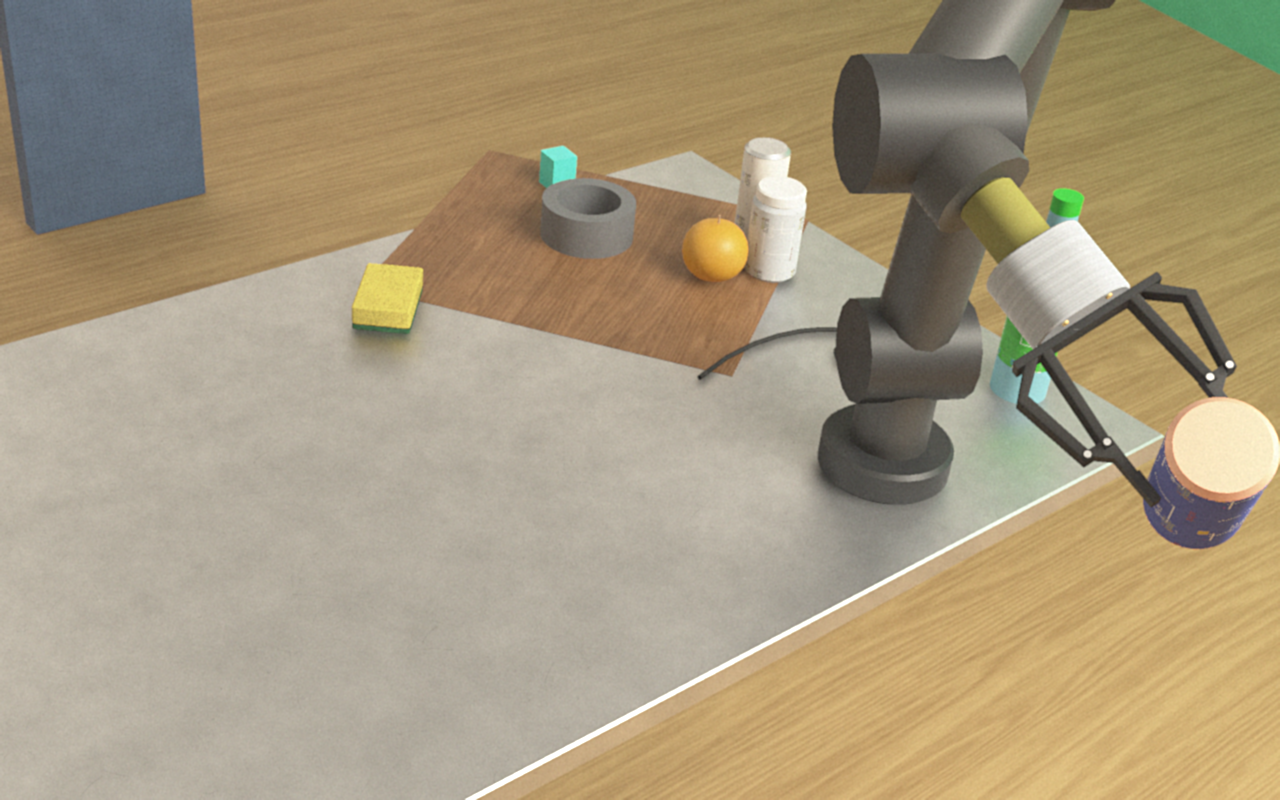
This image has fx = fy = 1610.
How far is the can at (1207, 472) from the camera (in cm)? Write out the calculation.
Physical size ≈ 6.3 cm
Opposite edges: (1160, 449), (1258, 498)
Size in pixels = √((1258 - 1160)² + (498 - 449)²) = 110 px
Distance from the camera = focal length × physical size / size in pixels = 1610 × 6.3 / 110 = 92.2 cm
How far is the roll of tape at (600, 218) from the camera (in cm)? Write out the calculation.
Physical size ≈ 10.8 cm
Opposite edges: (541, 215), (634, 221)
Size in pixels = √((634 - 541)² + (221 - 215)²) = 93 px
Distance from the camera = focal length × physical size / size in pixels = 1610 × 10.8 / 93 = 187.0 cm
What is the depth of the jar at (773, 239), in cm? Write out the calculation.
Physical size ≈ 12.0 cm
Opposite edges: (767, 281), (783, 177)
Size in pixels = √((783 - 767)² + (281 - 177)²) = 105 px
Distance from the camera = focal length × physical size / size in pixels = 1610 × 12.0 / 105 = 184.0 cm
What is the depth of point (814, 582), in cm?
142.4
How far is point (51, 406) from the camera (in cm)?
154.2
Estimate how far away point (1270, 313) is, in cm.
360.7
